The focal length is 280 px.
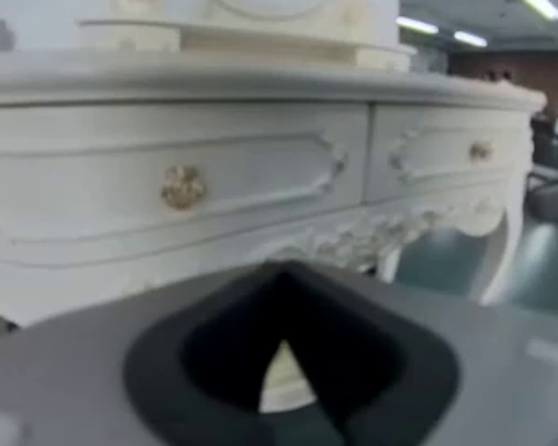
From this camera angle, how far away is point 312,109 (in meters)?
0.226

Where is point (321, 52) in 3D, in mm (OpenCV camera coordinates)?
(94, -357, 511)

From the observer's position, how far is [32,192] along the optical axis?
153mm

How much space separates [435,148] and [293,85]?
0.217m

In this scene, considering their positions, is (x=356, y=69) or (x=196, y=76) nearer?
(x=196, y=76)

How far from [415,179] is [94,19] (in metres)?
0.523

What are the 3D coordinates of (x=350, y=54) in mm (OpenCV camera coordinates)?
(162, -357, 515)

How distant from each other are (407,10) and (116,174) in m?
5.673

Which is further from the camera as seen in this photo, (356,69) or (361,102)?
(361,102)

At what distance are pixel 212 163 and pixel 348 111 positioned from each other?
13.9cm

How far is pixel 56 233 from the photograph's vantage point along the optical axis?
17.1 centimetres

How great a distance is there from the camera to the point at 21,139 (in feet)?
0.441

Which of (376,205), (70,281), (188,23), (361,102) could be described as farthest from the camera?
(188,23)

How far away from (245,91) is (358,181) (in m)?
0.159

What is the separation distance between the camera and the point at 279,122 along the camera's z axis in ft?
0.711

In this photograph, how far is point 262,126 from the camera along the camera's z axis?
21.1cm

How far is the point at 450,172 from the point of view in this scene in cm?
33.9

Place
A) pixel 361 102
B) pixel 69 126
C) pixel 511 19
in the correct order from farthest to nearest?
pixel 511 19, pixel 361 102, pixel 69 126

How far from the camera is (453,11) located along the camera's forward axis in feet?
11.955

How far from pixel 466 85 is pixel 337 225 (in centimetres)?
22.8

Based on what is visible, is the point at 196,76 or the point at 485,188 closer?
the point at 196,76

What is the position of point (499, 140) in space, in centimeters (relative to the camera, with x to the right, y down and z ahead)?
(33.9, -10.1, 34.9)

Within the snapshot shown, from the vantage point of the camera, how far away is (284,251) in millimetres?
276
